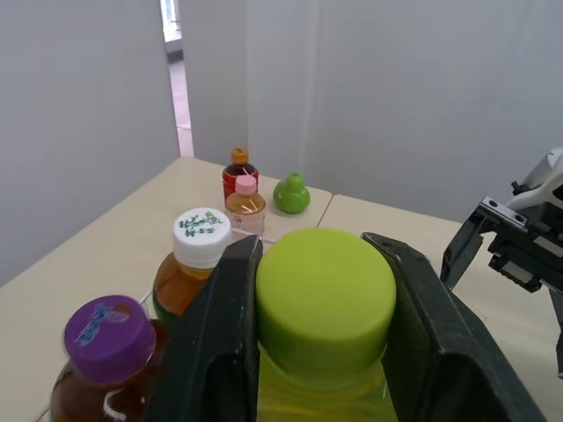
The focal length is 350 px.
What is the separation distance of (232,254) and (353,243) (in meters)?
0.028

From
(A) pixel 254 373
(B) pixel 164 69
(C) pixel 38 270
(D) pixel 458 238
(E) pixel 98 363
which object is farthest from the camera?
(B) pixel 164 69

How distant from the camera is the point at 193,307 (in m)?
0.067

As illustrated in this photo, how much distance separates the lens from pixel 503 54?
2.811 ft

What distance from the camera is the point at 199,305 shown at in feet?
0.220

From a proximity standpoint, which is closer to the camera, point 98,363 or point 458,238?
point 98,363

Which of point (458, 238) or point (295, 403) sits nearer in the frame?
point (295, 403)

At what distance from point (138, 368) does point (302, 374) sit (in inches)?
3.86

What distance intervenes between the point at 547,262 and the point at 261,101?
0.815 m

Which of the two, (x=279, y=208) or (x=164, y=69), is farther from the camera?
(x=164, y=69)

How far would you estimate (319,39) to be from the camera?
1.013m

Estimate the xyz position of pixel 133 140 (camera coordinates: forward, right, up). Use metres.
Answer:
(0.841, -0.364, 0.173)

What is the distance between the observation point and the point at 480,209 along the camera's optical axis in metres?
0.204

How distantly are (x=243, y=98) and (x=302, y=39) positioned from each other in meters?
0.300

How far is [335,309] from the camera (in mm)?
68

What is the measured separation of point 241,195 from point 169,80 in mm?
554

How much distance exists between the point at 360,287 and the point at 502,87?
3.450 feet

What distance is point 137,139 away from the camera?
0.851m

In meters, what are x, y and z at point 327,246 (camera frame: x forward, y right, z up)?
(0.080, 0.010, -0.008)

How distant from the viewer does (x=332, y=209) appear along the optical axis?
66.7 cm

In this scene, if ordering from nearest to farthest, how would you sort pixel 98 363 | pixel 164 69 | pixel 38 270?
pixel 98 363
pixel 38 270
pixel 164 69

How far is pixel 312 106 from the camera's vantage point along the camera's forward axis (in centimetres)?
114.3

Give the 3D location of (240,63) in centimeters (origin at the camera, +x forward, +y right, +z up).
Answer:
(82.5, -10.0, 35.2)
